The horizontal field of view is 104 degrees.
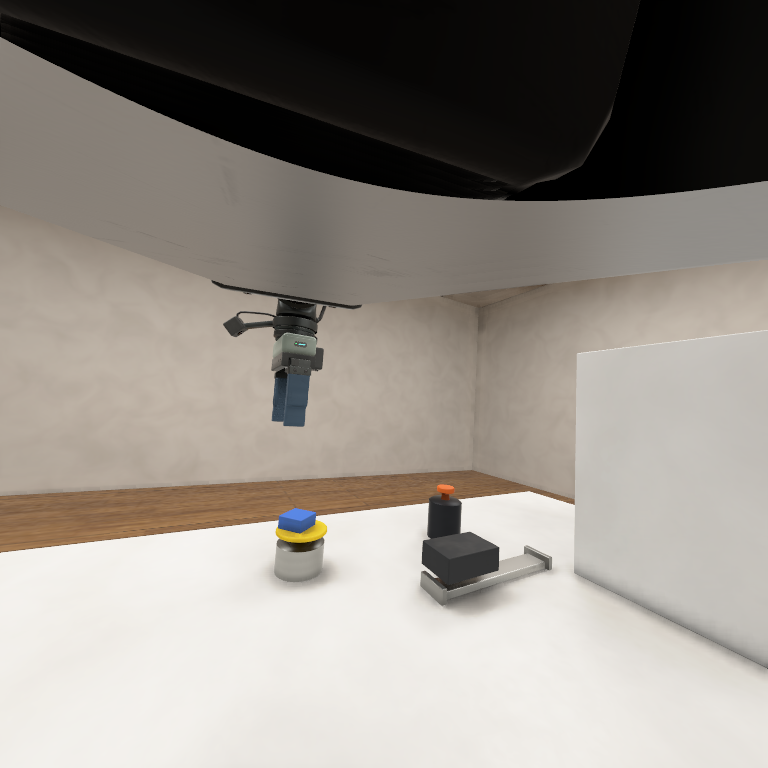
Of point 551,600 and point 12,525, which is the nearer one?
point 551,600

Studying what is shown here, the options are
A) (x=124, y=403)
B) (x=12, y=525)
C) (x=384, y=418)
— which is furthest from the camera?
(x=384, y=418)

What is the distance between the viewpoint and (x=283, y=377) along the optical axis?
1.706 feet

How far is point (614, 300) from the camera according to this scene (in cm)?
396.6

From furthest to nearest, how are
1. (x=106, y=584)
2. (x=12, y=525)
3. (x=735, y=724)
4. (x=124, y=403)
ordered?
(x=124, y=403) → (x=12, y=525) → (x=106, y=584) → (x=735, y=724)

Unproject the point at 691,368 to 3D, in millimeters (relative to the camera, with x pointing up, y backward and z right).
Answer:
(28, -535, 550)

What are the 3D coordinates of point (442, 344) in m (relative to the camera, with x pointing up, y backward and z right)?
(0.740, -5.601, 1.096)

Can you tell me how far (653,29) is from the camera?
0.103 feet

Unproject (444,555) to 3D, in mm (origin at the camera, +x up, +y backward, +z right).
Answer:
(-310, -540, 109)

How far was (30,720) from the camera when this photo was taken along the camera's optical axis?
304mm

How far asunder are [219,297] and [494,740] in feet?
14.536

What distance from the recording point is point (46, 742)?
0.286 metres

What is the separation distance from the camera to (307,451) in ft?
14.131

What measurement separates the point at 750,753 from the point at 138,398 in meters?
4.443

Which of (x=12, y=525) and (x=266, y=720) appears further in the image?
(x=12, y=525)

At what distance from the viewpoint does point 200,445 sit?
144.79 inches

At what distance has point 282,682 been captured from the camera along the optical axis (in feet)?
1.190

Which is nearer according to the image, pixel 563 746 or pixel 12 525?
pixel 563 746

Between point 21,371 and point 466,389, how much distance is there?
234.77 inches

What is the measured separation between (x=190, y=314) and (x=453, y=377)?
168.68 inches

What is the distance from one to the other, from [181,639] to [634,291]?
5053 millimetres

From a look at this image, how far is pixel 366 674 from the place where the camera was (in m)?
0.381

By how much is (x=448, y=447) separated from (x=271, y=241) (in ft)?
19.012
